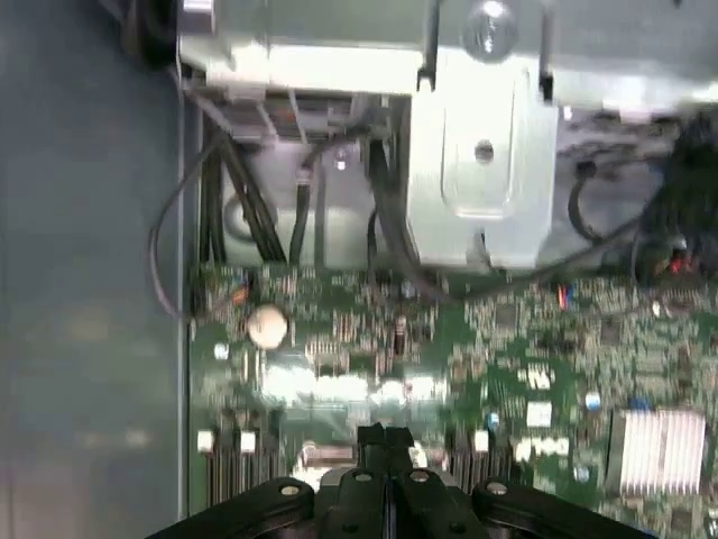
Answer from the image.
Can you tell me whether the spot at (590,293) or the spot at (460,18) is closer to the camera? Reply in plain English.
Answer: The closer one is the spot at (460,18).
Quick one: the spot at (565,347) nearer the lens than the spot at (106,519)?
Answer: nope
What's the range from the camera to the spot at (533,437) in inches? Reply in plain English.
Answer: I'd estimate 9.6in.
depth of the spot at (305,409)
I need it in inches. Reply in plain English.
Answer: Somewhere near 9.2in.
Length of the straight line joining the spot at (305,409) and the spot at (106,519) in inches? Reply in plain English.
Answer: Looks like 4.0in.
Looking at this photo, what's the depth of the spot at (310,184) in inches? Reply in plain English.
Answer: The depth is 9.4in.
